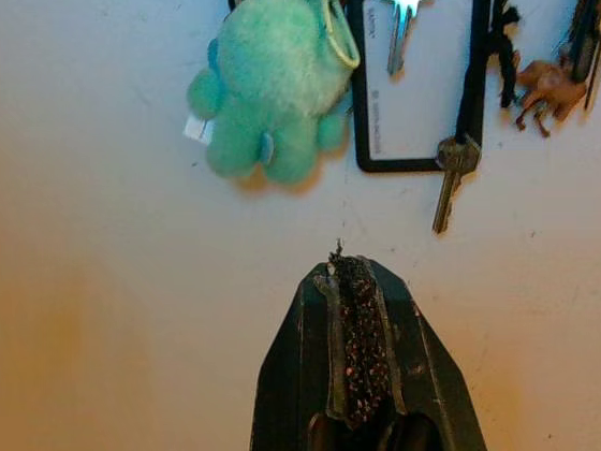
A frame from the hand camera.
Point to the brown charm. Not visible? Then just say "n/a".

(543, 87)

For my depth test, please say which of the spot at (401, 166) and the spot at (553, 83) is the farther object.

The spot at (401, 166).

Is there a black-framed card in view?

Yes.

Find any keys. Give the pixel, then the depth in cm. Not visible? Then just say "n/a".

(449, 182), 23.6 cm

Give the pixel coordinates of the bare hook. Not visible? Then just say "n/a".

n/a

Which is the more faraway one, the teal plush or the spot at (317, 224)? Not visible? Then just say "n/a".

The spot at (317, 224).

